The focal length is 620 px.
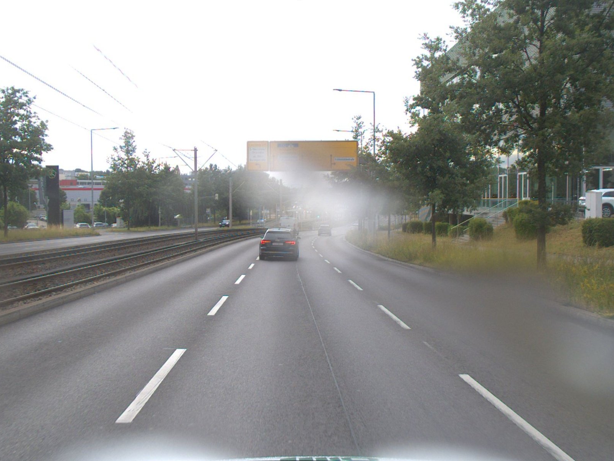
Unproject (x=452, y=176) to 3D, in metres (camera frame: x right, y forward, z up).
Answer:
(6.69, 28.64, 2.38)

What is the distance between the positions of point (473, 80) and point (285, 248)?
13076 mm

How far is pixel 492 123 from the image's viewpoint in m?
17.5

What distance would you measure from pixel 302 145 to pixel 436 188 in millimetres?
29941

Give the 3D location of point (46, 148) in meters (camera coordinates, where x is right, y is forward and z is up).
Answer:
(-20.57, 48.50, 6.12)

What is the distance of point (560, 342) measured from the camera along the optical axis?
8687 millimetres

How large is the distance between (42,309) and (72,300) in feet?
5.07

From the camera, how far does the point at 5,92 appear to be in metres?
48.9

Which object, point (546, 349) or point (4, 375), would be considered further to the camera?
point (546, 349)

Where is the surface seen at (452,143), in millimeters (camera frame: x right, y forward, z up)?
(6537, 27983, 3722)

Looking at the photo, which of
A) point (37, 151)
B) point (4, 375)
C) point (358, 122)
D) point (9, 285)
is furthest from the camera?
point (358, 122)

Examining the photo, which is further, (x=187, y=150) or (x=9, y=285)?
(x=187, y=150)

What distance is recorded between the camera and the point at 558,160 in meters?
16.6

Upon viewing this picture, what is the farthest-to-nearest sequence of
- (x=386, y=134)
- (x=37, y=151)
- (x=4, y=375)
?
(x=37, y=151)
(x=386, y=134)
(x=4, y=375)

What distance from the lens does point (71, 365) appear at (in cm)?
676

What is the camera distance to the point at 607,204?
1446 inches

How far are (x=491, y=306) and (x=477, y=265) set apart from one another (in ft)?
20.7

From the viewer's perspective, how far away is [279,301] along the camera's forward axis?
42.2ft

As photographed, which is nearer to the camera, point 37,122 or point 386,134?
point 386,134

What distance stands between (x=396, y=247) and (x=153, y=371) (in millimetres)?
26015

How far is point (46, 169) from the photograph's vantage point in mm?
48541

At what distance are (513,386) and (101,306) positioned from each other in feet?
26.1

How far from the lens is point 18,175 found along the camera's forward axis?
47.4 m
